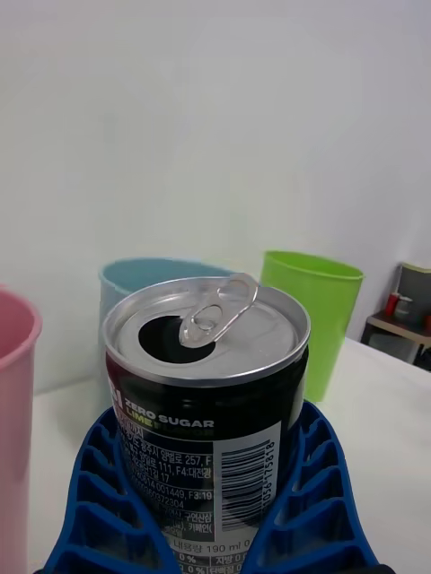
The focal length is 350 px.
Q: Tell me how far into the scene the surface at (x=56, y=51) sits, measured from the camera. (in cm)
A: The depth is 38.5 cm.
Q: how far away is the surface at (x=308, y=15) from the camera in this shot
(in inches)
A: Estimated at 25.4 in.
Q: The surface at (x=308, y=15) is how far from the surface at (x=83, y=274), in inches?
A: The distance is about 24.5 in.
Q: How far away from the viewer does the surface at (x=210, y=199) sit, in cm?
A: The depth is 61.9 cm.
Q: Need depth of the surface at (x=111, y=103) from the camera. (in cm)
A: 44.7 cm from the camera.
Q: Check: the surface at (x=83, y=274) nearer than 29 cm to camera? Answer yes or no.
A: No
